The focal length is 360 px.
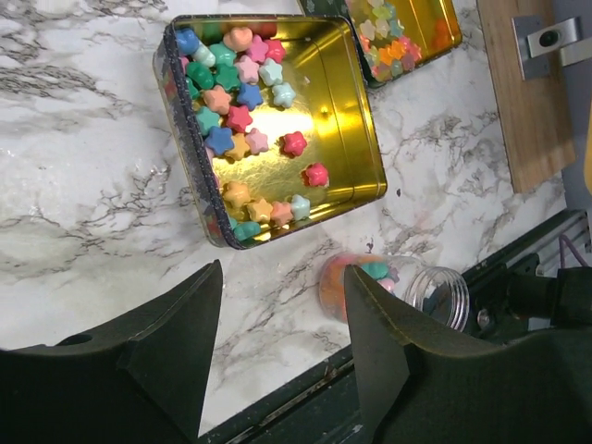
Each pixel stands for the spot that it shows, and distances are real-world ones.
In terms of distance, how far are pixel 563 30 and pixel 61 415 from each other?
0.73m

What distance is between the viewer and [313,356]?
0.37 metres

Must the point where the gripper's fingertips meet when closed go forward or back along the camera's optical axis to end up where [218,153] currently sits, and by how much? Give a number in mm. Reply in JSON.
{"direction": "forward", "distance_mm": 143}

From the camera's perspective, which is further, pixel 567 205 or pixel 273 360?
pixel 567 205

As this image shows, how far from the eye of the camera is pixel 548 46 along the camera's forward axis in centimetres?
55.8

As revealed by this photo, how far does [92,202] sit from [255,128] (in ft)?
0.47

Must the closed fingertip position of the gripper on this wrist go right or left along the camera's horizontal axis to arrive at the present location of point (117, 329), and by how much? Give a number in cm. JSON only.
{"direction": "left", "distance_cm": 3.4}

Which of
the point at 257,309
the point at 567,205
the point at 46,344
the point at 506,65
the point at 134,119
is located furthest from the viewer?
the point at 567,205

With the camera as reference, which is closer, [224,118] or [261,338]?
[224,118]

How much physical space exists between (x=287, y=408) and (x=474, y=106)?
481mm

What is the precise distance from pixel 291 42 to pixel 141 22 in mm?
135

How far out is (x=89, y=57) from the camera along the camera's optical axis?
263mm

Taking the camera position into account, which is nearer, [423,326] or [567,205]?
[423,326]

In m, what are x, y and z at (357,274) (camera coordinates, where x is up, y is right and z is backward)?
(-0.017, 0.021, -0.128)

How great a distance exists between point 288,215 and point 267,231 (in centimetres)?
2.5

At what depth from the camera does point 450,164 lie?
1.632ft

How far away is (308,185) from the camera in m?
0.36

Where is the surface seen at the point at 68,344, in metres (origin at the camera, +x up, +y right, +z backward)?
(-0.023, -0.045, -0.070)

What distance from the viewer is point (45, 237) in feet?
0.81

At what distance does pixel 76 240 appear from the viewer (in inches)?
10.14

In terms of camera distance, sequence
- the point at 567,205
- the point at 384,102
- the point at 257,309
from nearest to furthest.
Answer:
the point at 257,309, the point at 384,102, the point at 567,205

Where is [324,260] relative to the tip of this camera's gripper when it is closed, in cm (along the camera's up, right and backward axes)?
(-1.6, 3.3, -22.8)

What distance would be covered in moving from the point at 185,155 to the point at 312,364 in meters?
0.24

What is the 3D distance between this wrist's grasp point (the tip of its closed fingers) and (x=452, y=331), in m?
0.08

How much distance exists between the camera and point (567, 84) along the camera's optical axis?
0.68 metres

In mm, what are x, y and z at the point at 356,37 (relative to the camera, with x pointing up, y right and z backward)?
(176, 53, -335)

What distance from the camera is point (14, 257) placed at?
239 millimetres
